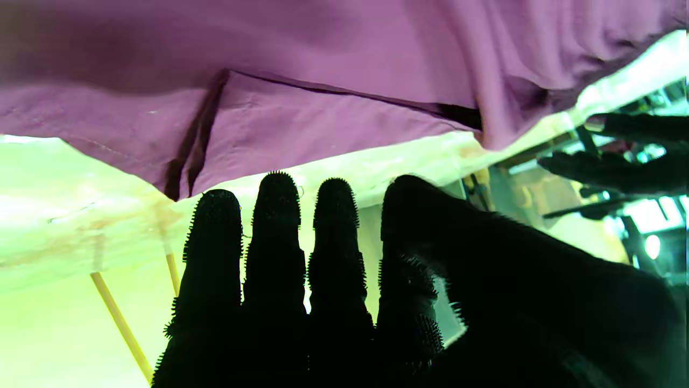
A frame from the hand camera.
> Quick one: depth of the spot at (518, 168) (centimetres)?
158.2 cm
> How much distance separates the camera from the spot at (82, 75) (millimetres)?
97 mm
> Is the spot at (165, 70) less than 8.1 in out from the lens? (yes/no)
Yes
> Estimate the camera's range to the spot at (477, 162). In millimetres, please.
624 mm
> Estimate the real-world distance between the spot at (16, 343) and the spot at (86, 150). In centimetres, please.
40.4 cm
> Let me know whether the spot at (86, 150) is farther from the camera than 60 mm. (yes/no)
Yes
